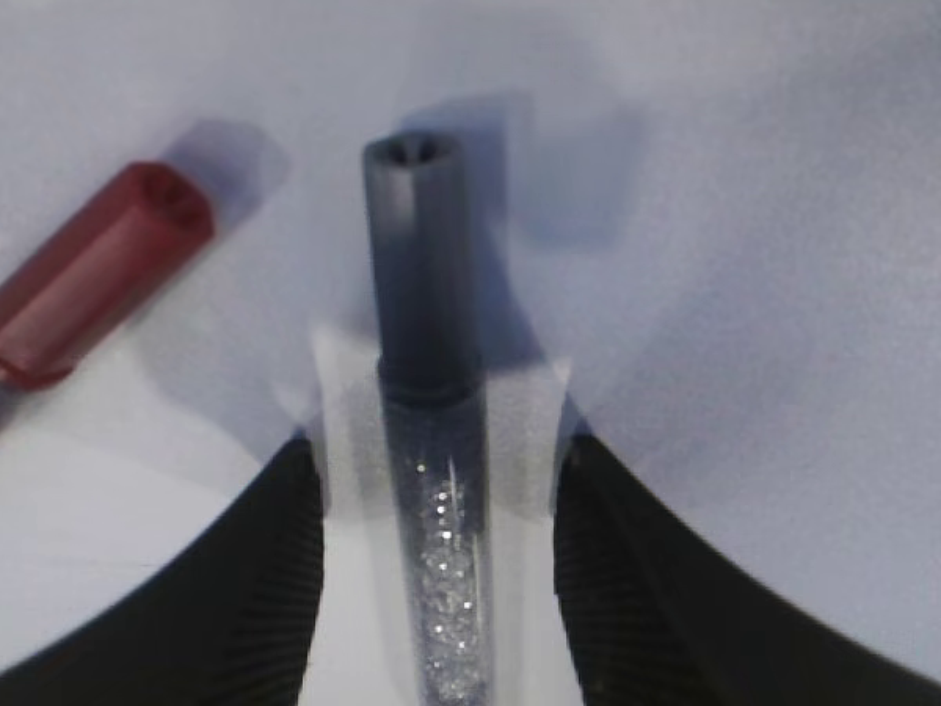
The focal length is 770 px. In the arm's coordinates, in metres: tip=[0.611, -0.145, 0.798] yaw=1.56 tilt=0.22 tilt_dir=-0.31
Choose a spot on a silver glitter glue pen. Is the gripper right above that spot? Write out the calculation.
Silver glitter glue pen: at (432, 425)
Spot straight below the gripper: (434, 461)
Offset right in the image ≈ 0.000 m
Offset up in the image ≈ 0.021 m
Image right, in the arm's axes = (cos(yaw), sin(yaw)) = (cos(1.56), sin(1.56)) = (0.011, 1.000)
Image up, in the arm's axes = (-sin(yaw), cos(yaw)) = (-1.000, 0.011)
Move = offset right × image right + offset up × image up = 0.000 × (0.011, 1.000) + 0.021 × (-1.000, 0.011) = (-0.021, 0.000) m
Goal = tip + move = (0.611, -0.145) + (-0.021, 0.000) = (0.590, -0.145) m
Length of the move = √((-0.021)² + 0.000²) = 0.021 m
Lined up (within 0.02 m)? 0.021 ≥ 0.02, so no
